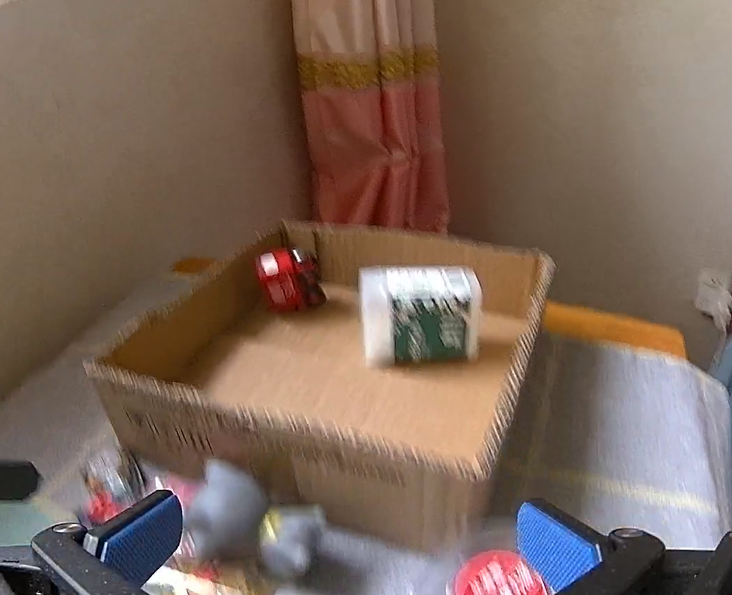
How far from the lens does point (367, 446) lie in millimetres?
229

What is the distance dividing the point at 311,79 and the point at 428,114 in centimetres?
21.3

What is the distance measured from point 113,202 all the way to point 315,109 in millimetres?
412

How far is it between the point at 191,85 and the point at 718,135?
3.215 feet

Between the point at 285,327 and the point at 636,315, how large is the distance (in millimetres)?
998

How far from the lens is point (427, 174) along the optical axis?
94.0 centimetres

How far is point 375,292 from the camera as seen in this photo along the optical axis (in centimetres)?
36.2

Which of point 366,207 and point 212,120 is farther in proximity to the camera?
point 366,207

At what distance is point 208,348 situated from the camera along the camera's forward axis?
16.06 inches

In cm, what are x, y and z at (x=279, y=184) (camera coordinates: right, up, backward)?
(-15.1, 20.5, -91.2)

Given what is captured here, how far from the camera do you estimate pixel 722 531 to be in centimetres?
25.2

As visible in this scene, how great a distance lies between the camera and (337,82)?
31.45 inches

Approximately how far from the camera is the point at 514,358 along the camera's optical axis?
390 millimetres

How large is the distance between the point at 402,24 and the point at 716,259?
2.709 feet

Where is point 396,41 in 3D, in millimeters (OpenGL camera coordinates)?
(49, 410, -759)

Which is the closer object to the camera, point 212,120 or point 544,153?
point 212,120

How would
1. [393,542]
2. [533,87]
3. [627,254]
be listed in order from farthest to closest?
[627,254]
[533,87]
[393,542]

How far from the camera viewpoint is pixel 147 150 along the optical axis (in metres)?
0.605

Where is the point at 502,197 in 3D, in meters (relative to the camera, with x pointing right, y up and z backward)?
(0.306, 0.231, -1.139)

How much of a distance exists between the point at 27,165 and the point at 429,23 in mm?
680

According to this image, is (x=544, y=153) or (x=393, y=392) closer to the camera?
(x=393, y=392)

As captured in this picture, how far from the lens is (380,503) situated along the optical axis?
9.63 inches

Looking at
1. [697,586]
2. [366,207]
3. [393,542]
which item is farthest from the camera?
[366,207]
